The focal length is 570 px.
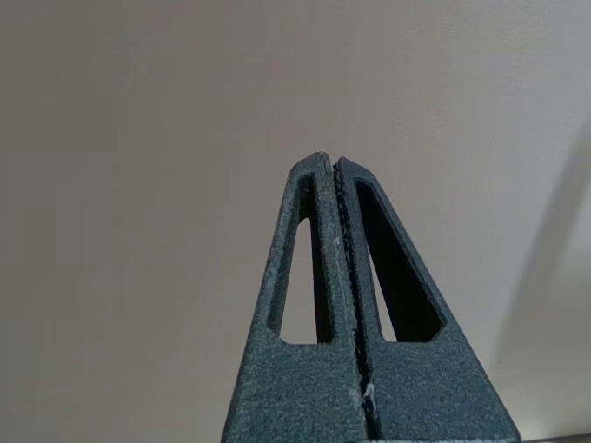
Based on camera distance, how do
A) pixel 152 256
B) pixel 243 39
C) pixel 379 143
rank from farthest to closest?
pixel 152 256 → pixel 379 143 → pixel 243 39

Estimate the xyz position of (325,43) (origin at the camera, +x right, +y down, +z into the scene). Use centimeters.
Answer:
(2.0, -12.2, 38.5)

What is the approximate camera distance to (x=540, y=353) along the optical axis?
664mm

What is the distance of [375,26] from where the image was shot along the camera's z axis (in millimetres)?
379

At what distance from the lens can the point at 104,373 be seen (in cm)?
65.0

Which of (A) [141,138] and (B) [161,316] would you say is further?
(B) [161,316]

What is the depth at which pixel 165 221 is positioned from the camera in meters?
0.49

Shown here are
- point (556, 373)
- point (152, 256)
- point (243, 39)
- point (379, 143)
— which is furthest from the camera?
point (556, 373)

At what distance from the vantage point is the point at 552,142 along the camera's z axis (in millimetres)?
453

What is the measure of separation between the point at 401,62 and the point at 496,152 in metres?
0.12

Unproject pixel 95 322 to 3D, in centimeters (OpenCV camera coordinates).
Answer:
(-20.8, 10.5, 58.6)

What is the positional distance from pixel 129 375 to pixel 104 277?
172mm

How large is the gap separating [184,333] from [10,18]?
357 mm

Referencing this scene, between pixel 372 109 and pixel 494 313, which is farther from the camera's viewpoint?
pixel 494 313

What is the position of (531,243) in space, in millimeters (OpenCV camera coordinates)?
(219, 20, 534)

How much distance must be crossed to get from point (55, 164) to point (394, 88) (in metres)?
0.27

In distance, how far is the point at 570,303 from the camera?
60.2 cm

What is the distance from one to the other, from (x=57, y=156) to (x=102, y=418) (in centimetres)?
41.6

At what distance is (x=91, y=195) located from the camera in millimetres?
469

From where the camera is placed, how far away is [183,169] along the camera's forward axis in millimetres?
454

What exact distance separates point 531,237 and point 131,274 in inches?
14.77

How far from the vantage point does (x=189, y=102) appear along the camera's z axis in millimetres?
412

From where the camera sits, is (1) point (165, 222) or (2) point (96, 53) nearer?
(2) point (96, 53)
